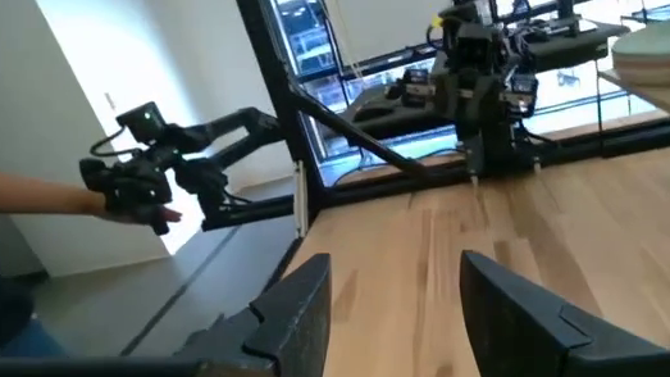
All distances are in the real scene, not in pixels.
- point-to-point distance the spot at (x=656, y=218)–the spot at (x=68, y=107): 3.03 metres
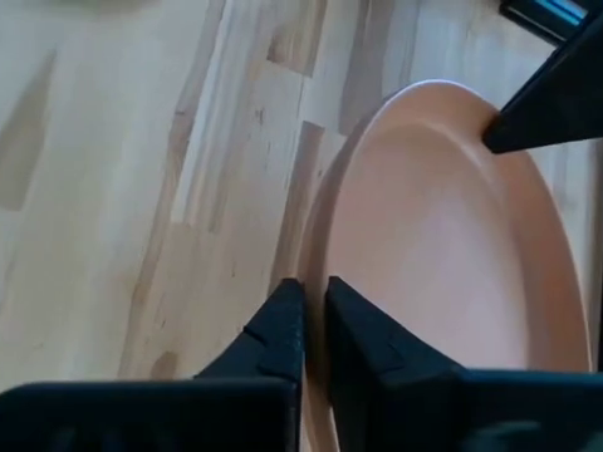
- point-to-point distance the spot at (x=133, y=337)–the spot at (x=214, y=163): 0.14 metres
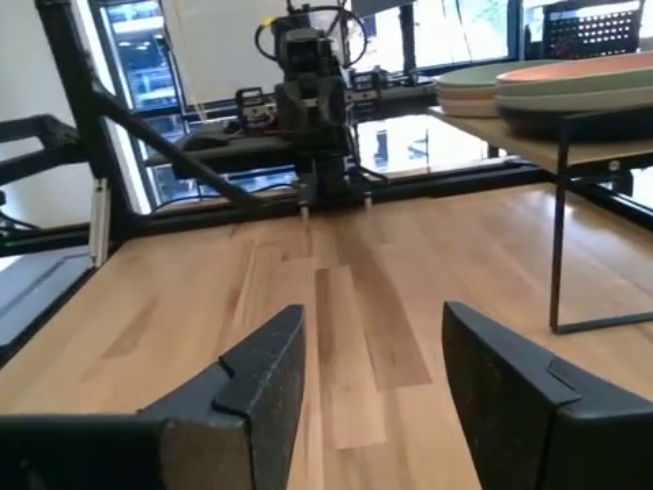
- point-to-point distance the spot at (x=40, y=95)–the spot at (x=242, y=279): 3.02 metres
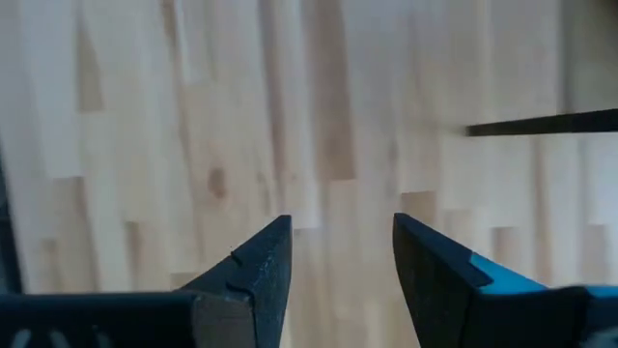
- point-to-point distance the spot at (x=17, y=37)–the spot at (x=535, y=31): 0.55 metres
